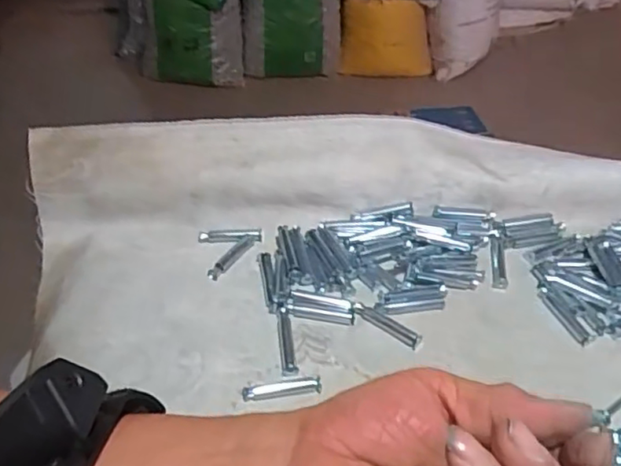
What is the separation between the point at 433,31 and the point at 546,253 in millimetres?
1683

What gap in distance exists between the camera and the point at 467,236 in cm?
53.9

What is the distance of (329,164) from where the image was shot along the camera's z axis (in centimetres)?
52.8

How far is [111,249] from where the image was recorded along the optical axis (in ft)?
1.703

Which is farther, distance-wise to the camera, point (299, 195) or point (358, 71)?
point (358, 71)

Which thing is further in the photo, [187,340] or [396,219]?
[396,219]

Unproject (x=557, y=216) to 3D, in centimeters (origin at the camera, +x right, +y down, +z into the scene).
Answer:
(23.3, -1.6, 55.7)

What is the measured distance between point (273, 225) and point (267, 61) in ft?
5.159

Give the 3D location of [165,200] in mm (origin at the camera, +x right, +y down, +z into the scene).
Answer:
(-129, -29, 526)

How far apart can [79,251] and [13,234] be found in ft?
3.230

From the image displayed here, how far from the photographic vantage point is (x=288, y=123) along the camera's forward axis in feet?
1.727

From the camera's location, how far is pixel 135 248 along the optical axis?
0.521 metres

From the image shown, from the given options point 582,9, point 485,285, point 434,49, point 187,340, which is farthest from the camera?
point 582,9

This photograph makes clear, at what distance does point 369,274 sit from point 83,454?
0.290m

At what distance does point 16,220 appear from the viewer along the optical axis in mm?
1388

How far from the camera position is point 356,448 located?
0.252 metres

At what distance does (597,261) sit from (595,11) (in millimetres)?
2392

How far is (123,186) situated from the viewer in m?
0.522

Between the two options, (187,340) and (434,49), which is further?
(434,49)

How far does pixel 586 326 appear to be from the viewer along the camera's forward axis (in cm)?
47.8

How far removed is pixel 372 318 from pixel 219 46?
1.663m

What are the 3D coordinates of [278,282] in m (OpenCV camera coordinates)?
(-0.026, 0.041, 0.487)

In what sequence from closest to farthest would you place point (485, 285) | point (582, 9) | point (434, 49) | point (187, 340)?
point (187, 340) < point (485, 285) < point (434, 49) < point (582, 9)
